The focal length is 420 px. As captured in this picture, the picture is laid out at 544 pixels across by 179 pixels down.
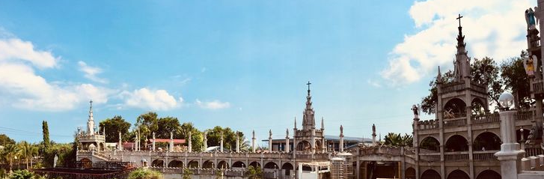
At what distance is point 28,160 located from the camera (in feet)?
254

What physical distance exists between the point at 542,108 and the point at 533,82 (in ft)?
9.63

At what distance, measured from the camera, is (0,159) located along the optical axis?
243 feet

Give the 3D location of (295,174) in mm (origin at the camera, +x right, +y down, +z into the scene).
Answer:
(2914, 10383, 50894)

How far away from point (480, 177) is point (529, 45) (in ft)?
37.0

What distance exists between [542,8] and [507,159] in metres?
3.93

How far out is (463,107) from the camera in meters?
48.6

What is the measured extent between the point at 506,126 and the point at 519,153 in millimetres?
820

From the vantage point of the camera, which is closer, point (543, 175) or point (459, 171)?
point (543, 175)

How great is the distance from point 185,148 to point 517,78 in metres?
51.5

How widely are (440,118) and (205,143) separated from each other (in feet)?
126

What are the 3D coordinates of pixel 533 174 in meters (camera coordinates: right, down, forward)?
(6.65, 2.15, 10.60)

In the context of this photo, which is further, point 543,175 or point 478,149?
point 478,149

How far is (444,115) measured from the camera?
1544 inches

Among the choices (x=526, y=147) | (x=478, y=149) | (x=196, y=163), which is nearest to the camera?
(x=526, y=147)

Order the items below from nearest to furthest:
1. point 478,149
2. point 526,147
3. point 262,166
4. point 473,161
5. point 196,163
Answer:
point 526,147 < point 473,161 < point 478,149 < point 262,166 < point 196,163

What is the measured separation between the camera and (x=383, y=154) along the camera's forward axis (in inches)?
1537

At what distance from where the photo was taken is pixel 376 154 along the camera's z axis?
3932 centimetres

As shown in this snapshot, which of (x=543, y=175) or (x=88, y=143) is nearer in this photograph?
(x=543, y=175)

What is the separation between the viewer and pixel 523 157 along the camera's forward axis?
12.2 m

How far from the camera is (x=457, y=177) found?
3615 cm

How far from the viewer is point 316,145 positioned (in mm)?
57004

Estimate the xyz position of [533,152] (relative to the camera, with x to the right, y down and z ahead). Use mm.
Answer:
(15920, 3820, 25413)
